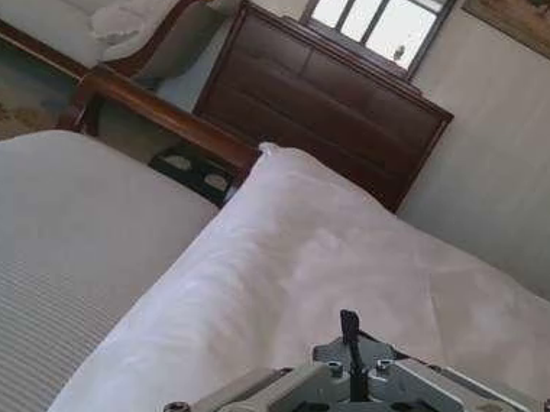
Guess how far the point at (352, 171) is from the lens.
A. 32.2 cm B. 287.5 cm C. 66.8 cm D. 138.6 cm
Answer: B
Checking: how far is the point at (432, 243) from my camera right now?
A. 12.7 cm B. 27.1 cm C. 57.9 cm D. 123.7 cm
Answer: D
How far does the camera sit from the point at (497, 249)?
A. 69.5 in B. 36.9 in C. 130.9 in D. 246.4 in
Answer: C
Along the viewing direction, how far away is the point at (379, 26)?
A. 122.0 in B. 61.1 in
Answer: A
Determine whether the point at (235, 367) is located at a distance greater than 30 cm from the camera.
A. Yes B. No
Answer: A
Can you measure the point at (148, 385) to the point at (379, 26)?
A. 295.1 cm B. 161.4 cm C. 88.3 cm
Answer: A
